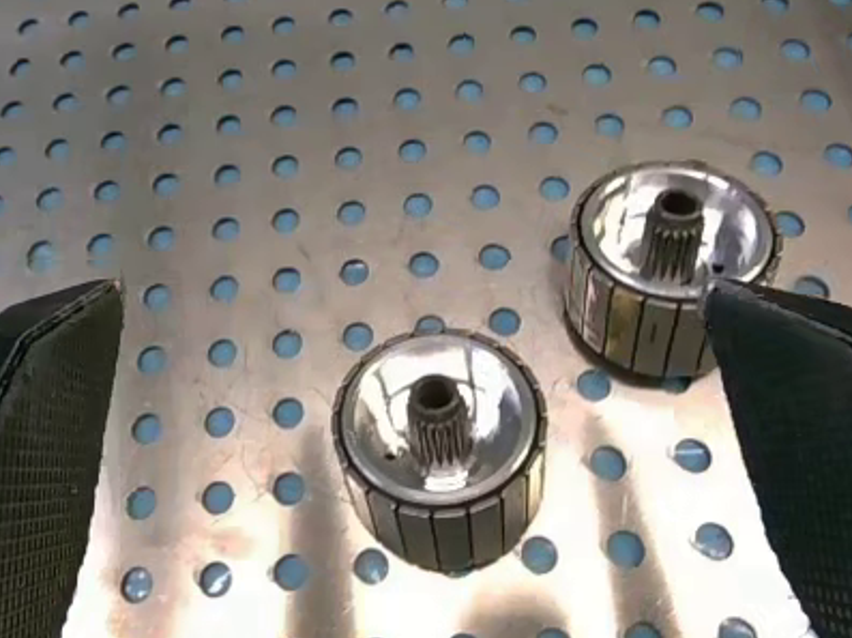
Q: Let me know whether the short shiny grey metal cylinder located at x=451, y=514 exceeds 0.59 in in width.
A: Yep
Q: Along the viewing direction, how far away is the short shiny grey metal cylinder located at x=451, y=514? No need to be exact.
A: About 14 cm
